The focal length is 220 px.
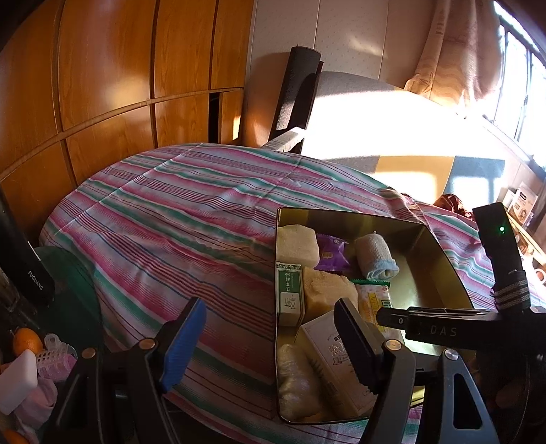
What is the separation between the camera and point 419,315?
11.7cm

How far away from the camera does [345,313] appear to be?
0.094m

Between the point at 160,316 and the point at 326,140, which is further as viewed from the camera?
the point at 326,140

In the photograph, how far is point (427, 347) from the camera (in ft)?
0.650

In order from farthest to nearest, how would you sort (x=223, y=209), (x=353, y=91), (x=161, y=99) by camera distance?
(x=353, y=91), (x=161, y=99), (x=223, y=209)

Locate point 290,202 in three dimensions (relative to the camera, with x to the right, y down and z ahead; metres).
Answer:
(0.035, -0.038, 0.428)

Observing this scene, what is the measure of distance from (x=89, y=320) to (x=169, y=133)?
840 mm

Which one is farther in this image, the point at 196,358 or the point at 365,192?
the point at 365,192

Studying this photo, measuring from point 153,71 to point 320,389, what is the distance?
0.969 m

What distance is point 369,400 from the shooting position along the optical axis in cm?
11.3

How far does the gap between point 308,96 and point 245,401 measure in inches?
45.80

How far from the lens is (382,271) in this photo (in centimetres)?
26.4

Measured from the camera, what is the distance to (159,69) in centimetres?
60.5

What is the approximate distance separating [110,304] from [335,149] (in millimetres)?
1042

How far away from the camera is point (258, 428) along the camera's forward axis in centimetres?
13.1

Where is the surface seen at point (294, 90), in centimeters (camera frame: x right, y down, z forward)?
(11.5, -70.4, 100.8)

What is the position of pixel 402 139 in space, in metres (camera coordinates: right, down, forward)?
(0.604, -0.401, 0.844)

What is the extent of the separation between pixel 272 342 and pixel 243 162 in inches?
18.38

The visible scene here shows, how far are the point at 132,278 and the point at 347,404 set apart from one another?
0.286 m

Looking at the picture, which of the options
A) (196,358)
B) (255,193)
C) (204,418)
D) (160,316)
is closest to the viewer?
(204,418)

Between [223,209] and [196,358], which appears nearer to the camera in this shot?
[196,358]

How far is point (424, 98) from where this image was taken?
743mm

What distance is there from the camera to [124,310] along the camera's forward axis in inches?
7.93
